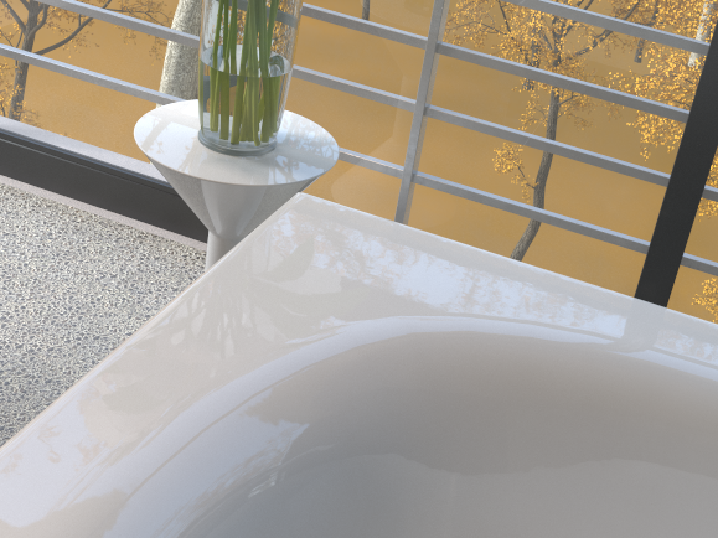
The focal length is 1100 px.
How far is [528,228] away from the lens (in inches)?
2408

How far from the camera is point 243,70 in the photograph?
1551 mm

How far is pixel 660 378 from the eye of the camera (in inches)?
49.3

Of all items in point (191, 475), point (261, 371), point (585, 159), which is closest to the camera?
point (191, 475)

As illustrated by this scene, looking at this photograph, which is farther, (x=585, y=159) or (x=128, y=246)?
(x=585, y=159)

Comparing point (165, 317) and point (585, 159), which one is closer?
point (165, 317)

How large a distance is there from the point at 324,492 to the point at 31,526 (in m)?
0.32

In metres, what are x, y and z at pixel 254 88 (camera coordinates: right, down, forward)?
(-0.15, -0.26, 1.57)

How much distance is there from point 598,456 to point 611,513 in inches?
2.7

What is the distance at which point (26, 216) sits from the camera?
7.70 ft

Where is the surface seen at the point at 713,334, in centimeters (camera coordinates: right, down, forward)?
(44, 8, 133)

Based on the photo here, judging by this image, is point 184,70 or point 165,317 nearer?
point 165,317

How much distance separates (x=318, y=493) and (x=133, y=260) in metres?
1.22

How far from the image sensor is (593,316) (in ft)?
4.36

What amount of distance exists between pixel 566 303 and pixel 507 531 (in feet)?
0.93

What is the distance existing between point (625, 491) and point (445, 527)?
0.69 ft

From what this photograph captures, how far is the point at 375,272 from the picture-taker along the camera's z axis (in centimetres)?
135

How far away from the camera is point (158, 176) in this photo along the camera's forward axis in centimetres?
618

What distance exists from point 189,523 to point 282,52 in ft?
2.53

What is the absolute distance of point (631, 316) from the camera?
134cm

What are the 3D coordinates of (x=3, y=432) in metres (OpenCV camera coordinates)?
(-0.55, 0.25, 1.77)

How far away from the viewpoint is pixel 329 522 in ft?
3.80

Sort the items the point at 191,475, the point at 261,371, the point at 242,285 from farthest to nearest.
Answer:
the point at 242,285
the point at 261,371
the point at 191,475
